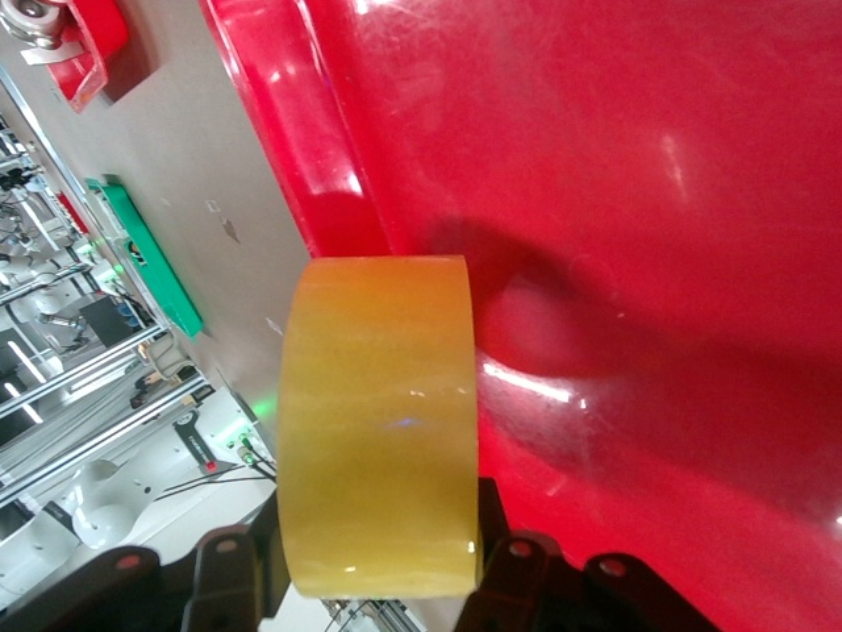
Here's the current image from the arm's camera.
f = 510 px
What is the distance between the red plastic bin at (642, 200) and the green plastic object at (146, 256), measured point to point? It comes to 93.9 cm.
